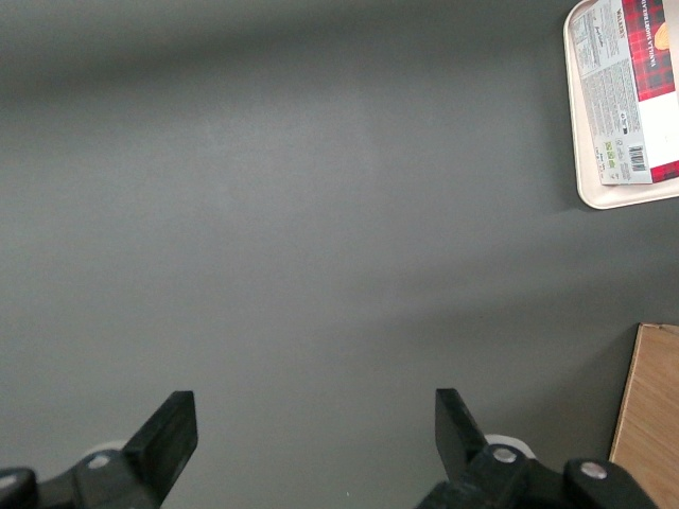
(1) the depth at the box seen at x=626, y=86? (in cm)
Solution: approx. 43.2 cm
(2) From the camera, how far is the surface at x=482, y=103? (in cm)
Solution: approx. 52.0 cm
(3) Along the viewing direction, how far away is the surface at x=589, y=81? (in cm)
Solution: approx. 48.5 cm
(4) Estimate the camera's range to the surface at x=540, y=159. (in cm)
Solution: approx. 52.5 cm
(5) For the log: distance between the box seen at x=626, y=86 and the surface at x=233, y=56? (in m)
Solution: approx. 0.454 m
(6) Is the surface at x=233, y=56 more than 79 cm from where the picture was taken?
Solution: no
